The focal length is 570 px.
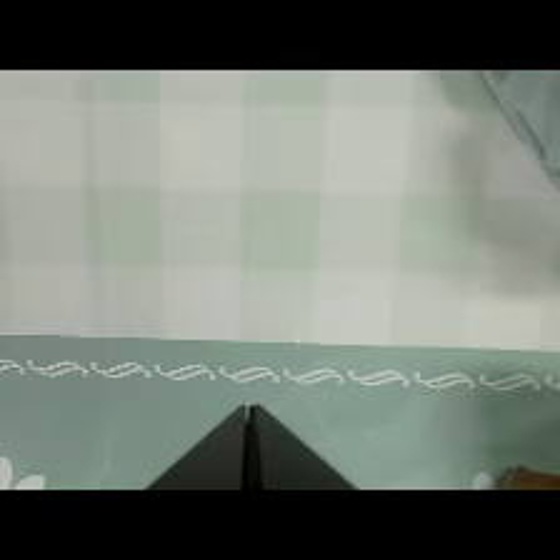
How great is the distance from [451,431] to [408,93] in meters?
0.19

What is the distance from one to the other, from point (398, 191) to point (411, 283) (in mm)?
51

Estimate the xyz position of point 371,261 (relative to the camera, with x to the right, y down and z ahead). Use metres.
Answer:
(0.070, -0.027, 0.311)

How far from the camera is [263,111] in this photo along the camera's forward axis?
28.6cm

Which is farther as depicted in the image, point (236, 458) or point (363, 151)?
point (363, 151)

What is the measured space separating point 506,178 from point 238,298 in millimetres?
152

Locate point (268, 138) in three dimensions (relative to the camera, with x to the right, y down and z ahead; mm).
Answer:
(13, -88, 291)

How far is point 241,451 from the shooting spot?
156 millimetres

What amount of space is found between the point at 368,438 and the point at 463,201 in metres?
0.15

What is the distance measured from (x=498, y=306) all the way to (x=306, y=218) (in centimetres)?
11.8

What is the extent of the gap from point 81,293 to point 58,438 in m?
0.09

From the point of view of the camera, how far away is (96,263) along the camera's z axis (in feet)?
1.03

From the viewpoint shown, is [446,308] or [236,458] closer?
[236,458]

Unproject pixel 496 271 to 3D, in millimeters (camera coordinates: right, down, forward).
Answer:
(137, -22, 310)

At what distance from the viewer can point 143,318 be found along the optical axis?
32.4 cm

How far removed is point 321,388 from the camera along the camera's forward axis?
0.34 meters

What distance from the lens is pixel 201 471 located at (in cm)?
13.9

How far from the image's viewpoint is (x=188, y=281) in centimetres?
31.7

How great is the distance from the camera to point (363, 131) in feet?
0.95

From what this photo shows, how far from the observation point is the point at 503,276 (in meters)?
0.31

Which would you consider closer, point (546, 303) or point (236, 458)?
point (236, 458)
